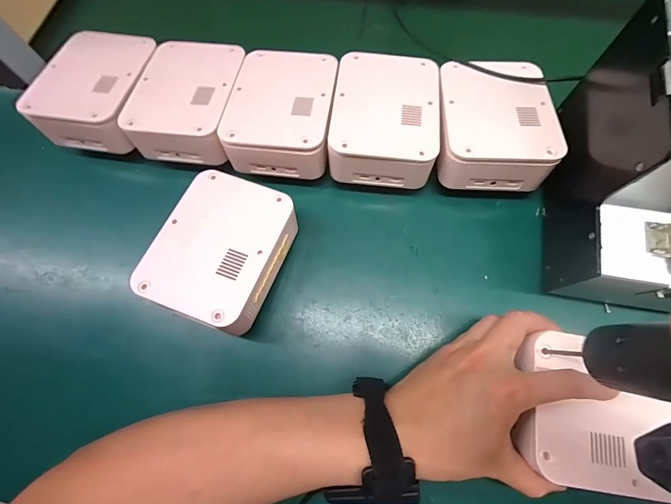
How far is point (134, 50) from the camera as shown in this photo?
1.195 feet

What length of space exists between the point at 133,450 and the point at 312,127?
0.926 ft

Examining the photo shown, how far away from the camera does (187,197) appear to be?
306 mm

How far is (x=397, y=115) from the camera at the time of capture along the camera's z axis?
12.22 inches

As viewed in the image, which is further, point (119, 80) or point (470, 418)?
point (119, 80)

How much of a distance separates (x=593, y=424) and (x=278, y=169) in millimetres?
321

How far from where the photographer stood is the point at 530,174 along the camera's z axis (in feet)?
0.987

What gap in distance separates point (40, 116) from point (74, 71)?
5.9cm

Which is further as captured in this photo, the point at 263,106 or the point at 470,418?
the point at 263,106

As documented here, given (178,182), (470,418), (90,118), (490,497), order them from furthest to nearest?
1. (178,182)
2. (90,118)
3. (490,497)
4. (470,418)

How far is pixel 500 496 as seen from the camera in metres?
0.273

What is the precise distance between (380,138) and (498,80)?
5.30 inches

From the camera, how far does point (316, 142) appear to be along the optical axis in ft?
0.996

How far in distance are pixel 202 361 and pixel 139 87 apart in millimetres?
274

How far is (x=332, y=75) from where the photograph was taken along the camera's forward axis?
13.20 inches

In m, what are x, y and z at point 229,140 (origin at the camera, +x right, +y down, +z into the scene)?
(-0.094, -0.099, 0.304)

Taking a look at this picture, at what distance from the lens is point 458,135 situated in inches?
11.67

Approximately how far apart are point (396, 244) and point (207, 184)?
0.186m

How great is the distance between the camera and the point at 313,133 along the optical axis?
306 millimetres

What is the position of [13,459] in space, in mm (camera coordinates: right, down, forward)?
(-552, 356, 598)

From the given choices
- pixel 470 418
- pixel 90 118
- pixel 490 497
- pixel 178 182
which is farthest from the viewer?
pixel 178 182

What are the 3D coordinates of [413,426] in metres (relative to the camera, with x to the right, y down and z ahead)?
(0.051, 0.113, 0.220)

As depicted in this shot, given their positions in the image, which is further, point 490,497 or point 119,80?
point 119,80
